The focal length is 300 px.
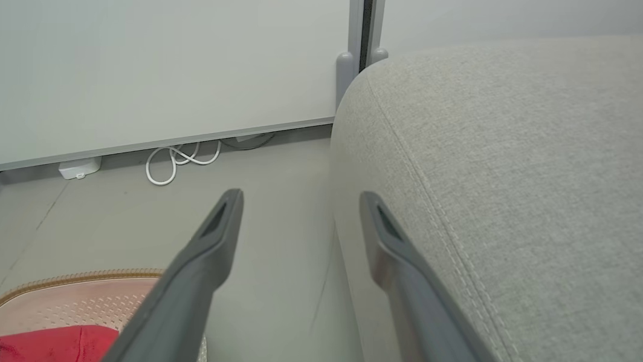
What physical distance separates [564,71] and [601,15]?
0.65 meters

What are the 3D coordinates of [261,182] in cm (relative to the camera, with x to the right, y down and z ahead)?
(-14.8, 0.3, 72.1)

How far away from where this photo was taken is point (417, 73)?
0.34 meters

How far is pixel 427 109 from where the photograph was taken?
28.1 cm

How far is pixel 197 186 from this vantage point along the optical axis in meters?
0.71

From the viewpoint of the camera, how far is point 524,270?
0.16 metres

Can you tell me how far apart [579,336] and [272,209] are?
0.57 m

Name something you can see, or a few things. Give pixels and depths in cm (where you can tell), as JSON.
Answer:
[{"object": "small white box", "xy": [78, 167], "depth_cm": 73.0}, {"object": "pale wall panel", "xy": [132, 54], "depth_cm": 57.2}, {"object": "looped white cable", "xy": [179, 159]}]

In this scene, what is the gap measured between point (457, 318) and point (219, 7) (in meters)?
0.65

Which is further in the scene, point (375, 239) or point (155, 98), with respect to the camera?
point (155, 98)

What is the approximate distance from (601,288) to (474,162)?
0.10m

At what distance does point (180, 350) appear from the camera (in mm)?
60

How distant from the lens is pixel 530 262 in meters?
0.17

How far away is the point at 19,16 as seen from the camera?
1.578ft

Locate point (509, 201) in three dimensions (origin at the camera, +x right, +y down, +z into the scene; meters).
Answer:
(0.121, 0.013, 0.194)

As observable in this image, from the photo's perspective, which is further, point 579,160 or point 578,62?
point 578,62

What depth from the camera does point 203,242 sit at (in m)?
0.08

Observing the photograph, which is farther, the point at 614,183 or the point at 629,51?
the point at 629,51
